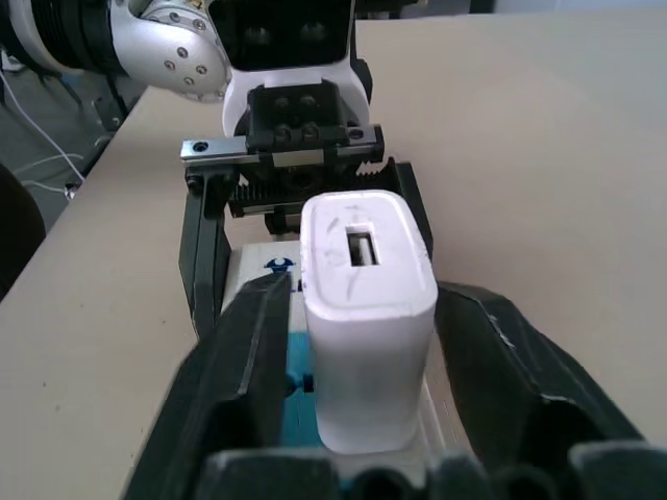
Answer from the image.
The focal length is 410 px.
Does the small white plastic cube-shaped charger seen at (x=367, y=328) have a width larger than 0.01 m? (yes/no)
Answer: yes
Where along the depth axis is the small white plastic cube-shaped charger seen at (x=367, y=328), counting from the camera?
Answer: 3 in
